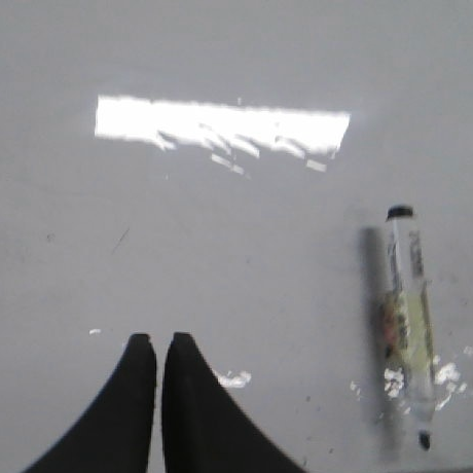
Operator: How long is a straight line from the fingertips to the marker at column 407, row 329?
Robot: about 20.6 centimetres
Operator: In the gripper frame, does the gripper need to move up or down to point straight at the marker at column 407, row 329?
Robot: down
